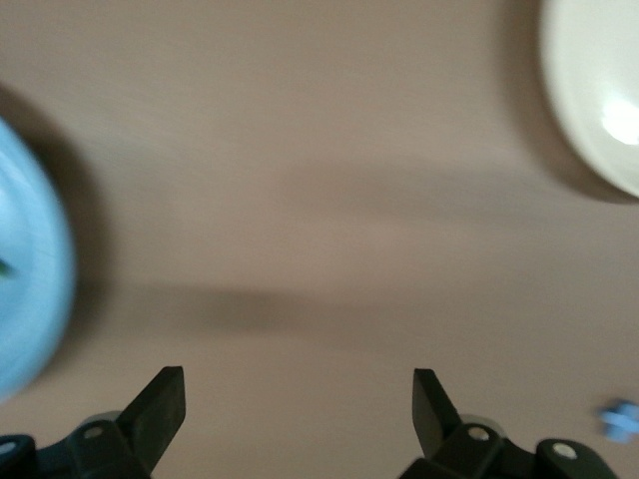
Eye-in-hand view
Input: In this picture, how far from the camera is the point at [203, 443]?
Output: about 25.7 centimetres
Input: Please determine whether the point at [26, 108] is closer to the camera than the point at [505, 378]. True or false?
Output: true
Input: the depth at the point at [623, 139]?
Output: about 22.4 centimetres
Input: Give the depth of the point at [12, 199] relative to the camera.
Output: about 21.0 centimetres
